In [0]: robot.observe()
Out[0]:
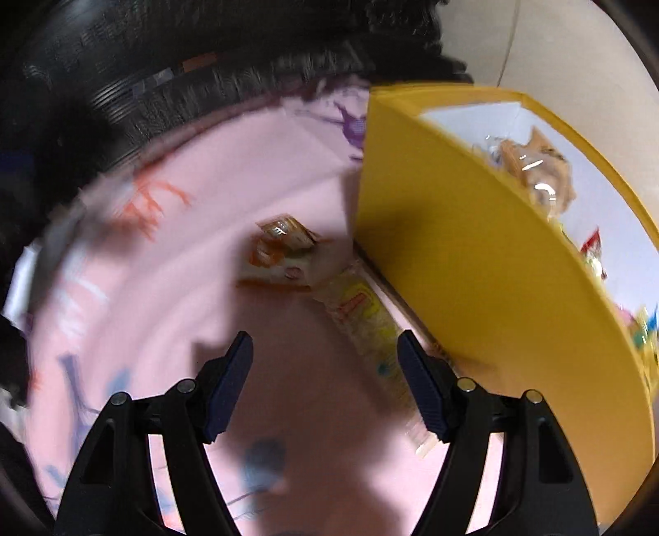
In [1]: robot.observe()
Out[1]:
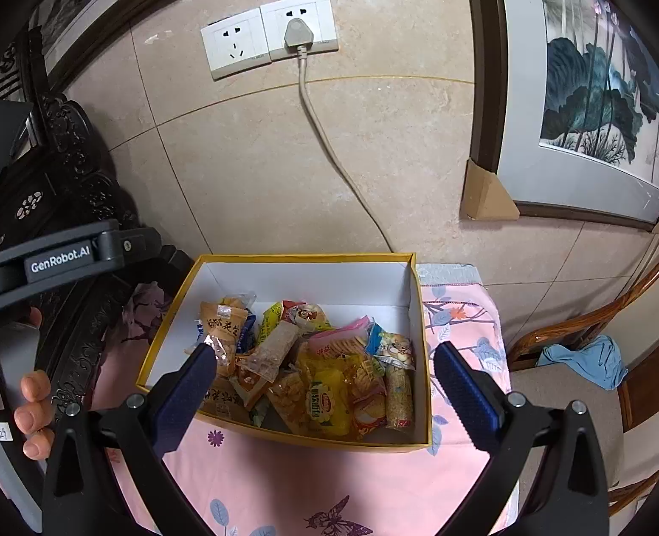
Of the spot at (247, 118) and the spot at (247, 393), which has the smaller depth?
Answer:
the spot at (247, 393)
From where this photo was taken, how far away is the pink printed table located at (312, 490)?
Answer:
22.9 cm
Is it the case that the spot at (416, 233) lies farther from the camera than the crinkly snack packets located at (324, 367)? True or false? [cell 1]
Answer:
true
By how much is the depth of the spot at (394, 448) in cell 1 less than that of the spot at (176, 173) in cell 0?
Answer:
4.6 cm
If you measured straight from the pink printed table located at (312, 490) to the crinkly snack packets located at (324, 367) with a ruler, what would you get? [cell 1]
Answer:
16.4 cm
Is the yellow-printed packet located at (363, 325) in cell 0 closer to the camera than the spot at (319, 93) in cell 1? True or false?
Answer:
true
